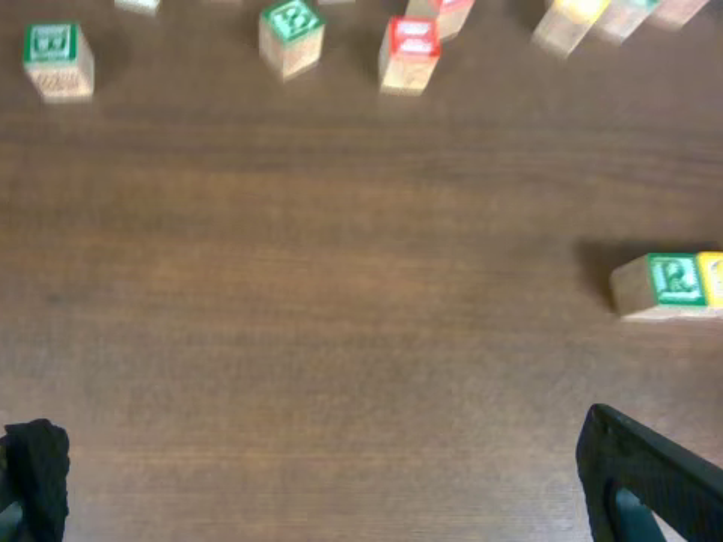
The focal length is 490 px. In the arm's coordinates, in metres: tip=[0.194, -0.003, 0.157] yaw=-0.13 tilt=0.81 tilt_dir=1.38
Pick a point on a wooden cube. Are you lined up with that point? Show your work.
Wooden cube: pixel (288, 53)
Going straight down, the gripper lands at: (285, 448)
Error right in the image ≈ -0.004 m
Error up in the image ≈ 0.231 m
Image right, in the arm's axes = (cos(yaw), sin(yaw)) = (cos(-0.13), sin(-0.13)) = (0.992, -0.130)
Image up, in the arm's axes = (-sin(yaw), cos(yaw)) = (0.130, 0.992)
Move = error right × image right + error up × image up = -0.004 × (0.992, -0.130) + 0.231 × (0.130, 0.992) = (0.026, 0.230) m
Goal = tip + move = (0.194, -0.003) + (0.026, 0.230) = (0.220, 0.227) m
Distance to move = √(0.026² + 0.230²) = 0.231 m
Lined up (within 0.02 m)? 0.231 ≥ 0.02, so no
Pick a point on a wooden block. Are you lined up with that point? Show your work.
Wooden block: pixel (57, 54)
Going straight down, the gripper lands at: (285, 448)
Error right in the image ≈ -0.137 m
Error up in the image ≈ 0.213 m
Image right, in the arm's axes = (cos(yaw), sin(yaw)) = (cos(-0.13), sin(-0.13)) = (0.992, -0.130)
Image up, in the arm's axes = (-sin(yaw), cos(yaw)) = (0.130, 0.992)
Move = error right × image right + error up × image up = -0.137 × (0.992, -0.130) + 0.213 × (0.130, 0.992) = (-0.108, 0.229) m
Goal = tip + move = (0.194, -0.003) + (-0.108, 0.229) = (0.086, 0.226) m
Distance to move = √((-0.108)² + 0.229²) = 0.253 m
Lined up (within 0.02 m)? 0.253 ≥ 0.02, so no
